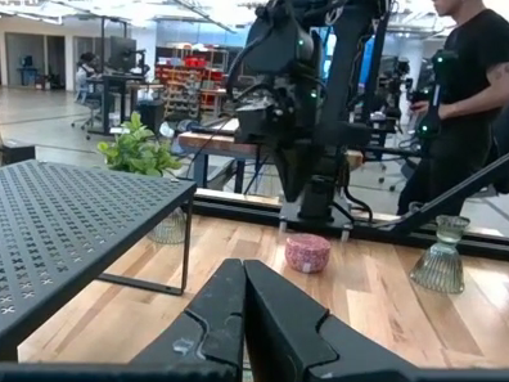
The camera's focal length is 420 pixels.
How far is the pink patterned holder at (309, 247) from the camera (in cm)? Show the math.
Physical span ≈ 6.1 cm
Edge pixels: (285, 254), (329, 254)
Span in pixels = 329 - 285 = 44 px
Distance from the camera = focal length * physical span / span in pixels = 420 * 6.1 / 44 = 58.2 cm
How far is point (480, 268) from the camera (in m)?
0.651
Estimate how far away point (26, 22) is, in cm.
418.0
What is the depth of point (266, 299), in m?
0.082
